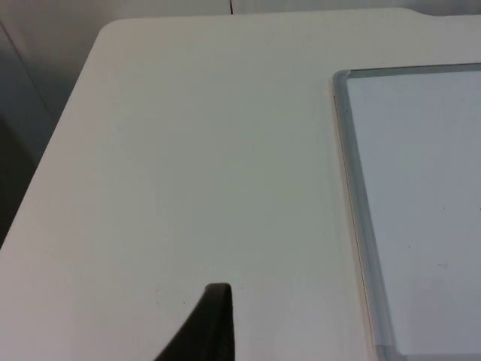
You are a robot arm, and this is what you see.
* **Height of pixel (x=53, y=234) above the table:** 0 cm
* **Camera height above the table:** 38 cm
